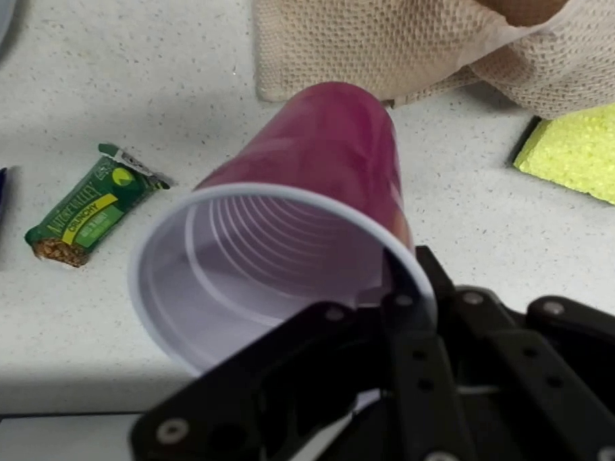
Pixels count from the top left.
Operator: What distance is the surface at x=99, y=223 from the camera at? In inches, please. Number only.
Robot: 14.9
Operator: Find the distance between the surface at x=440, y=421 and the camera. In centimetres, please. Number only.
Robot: 7.7
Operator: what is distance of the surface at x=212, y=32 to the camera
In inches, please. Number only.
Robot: 12.6
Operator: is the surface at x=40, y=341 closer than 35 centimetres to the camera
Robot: no
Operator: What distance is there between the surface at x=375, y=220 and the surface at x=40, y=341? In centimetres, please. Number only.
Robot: 47.6
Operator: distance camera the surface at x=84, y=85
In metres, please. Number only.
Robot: 0.345
